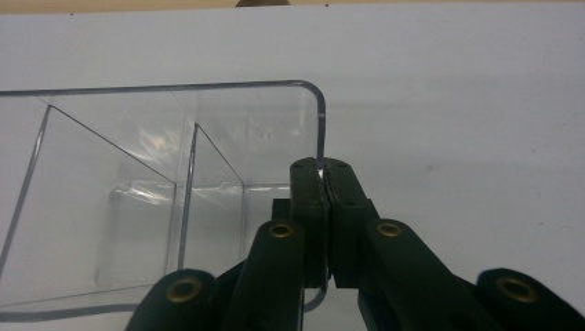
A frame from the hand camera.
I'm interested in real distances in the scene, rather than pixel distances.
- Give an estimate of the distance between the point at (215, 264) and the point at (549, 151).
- About 8.0 inches, straight-line.
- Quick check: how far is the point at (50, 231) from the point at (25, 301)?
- approx 1.6 inches
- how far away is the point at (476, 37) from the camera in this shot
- That's 7.8 inches.
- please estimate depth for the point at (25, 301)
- Maybe 6.9 inches.
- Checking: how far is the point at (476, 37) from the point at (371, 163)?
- Around 4.5 inches, point to point.
